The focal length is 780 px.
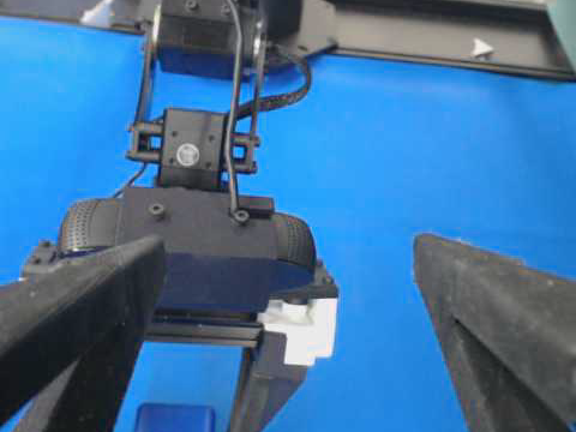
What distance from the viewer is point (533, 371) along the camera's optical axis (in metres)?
0.10

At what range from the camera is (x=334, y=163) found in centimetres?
63.7

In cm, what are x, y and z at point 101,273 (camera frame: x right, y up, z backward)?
(-2.9, -0.9, -12.4)

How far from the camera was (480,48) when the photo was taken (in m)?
0.82

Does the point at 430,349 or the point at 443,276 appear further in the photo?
the point at 430,349

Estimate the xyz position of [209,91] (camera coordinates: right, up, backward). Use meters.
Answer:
(-0.070, 0.110, -0.694)

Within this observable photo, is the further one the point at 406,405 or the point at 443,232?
the point at 443,232

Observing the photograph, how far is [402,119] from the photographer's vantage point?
700 millimetres

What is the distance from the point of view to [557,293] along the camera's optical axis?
0.11m

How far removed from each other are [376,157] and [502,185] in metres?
0.11

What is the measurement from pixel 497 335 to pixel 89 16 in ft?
2.30

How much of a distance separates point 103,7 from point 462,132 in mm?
356

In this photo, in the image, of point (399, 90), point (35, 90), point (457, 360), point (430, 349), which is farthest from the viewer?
point (399, 90)

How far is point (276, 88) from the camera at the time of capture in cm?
71.4

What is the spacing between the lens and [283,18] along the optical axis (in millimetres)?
742

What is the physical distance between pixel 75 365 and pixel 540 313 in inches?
2.88

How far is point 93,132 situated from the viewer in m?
0.63

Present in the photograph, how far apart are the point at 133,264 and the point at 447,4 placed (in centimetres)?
81.8

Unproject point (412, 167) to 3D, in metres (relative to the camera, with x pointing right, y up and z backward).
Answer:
(0.103, 0.040, -0.648)

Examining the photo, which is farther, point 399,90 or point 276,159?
point 399,90

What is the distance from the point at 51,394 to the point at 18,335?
0.03m

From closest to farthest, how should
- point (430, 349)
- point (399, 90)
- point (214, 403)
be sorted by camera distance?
point (214, 403) < point (430, 349) < point (399, 90)

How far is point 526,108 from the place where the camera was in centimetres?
74.4
